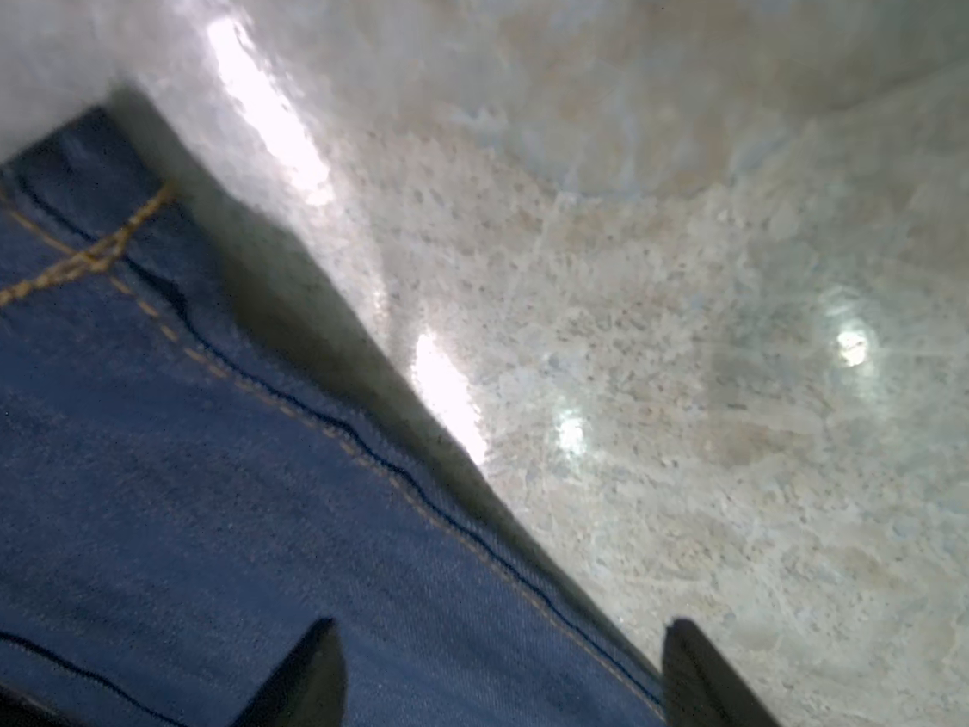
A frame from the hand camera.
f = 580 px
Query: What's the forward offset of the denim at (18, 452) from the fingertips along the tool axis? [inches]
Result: 1.3 inches
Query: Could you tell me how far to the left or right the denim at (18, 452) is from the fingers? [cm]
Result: Left by 10.2 centimetres
